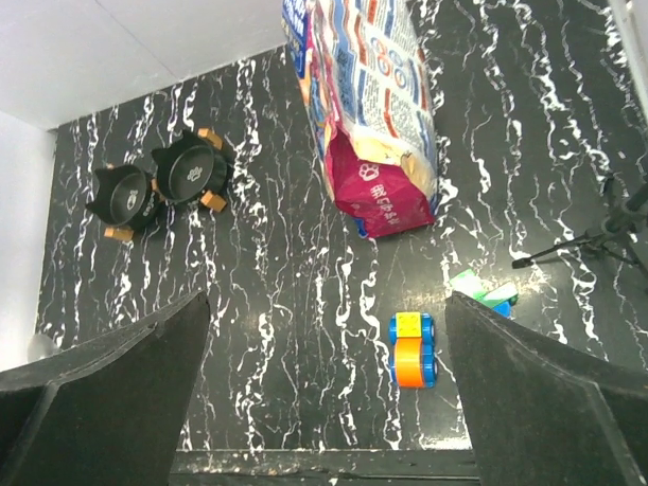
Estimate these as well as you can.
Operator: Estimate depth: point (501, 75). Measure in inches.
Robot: From where the picture was taken, point (501, 75) is about 24.2in away.
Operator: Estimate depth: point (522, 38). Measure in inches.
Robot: From where the picture was taken, point (522, 38) is about 24.3in away.
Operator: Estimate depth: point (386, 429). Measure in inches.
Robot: From where the picture was taken, point (386, 429) is about 21.9in away.
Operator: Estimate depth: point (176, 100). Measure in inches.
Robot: From where the picture was taken, point (176, 100) is about 33.8in away.
